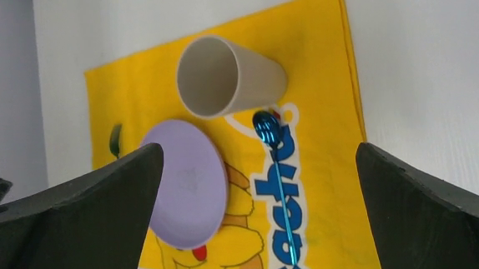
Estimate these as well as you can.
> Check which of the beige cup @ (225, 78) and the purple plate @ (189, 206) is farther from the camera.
the purple plate
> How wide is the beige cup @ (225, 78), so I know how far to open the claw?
7.7cm
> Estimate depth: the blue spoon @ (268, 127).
43.0cm
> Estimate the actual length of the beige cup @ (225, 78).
12.0cm
